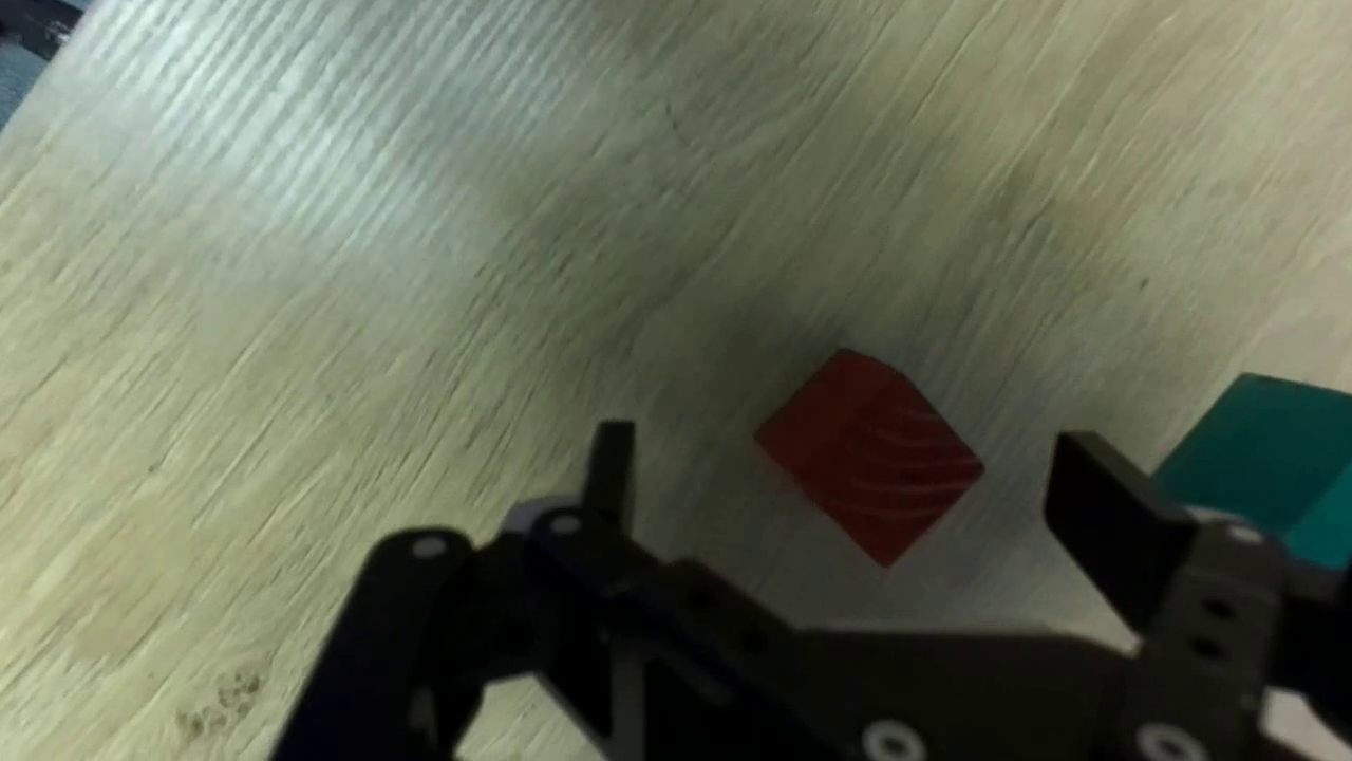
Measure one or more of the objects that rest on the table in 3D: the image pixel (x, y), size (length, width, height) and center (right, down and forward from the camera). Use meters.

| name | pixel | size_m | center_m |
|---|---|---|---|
| red wooden cube | [859, 439] | [0.041, 0.037, 0.039] | [0.050, 0.018, 0.213] |

